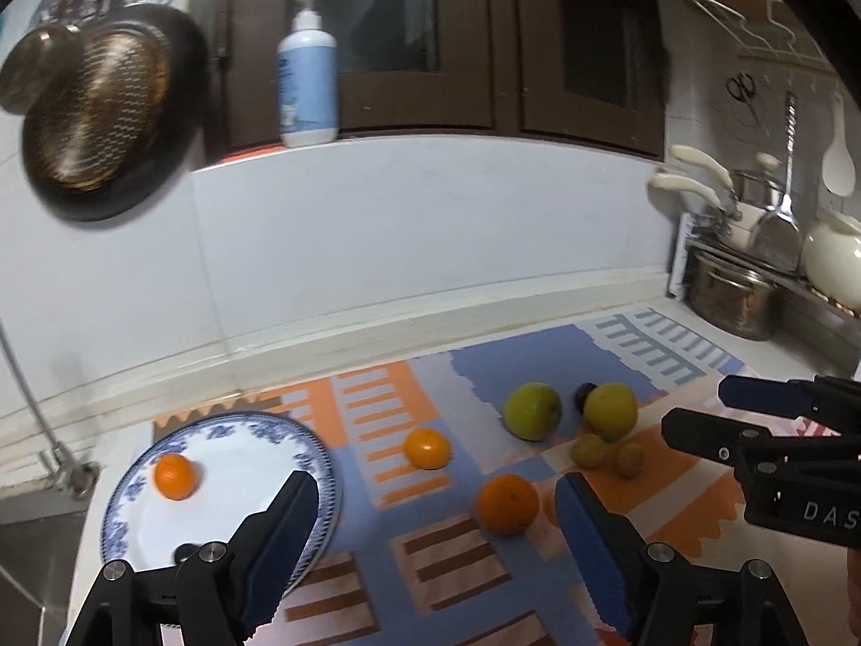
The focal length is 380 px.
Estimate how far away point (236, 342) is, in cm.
36.9
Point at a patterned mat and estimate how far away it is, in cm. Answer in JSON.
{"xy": [416, 612], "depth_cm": 19.0}
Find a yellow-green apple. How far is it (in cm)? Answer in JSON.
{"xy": [610, 410], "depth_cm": 28.6}
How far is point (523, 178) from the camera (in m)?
0.40
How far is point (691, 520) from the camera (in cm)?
22.3
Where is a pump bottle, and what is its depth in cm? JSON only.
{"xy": [307, 71], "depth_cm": 25.9}
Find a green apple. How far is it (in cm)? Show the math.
Location: (531, 410)
Endpoints: (515, 436), (549, 386)
Size in the image = sqrt((549 - 515)^2 + (436 - 386)^2) = 60 px
Real size ≈ 4.9 cm
Depth = focal length * real size / size in the image = 380 * 4.9 / 60 = 31.0 cm
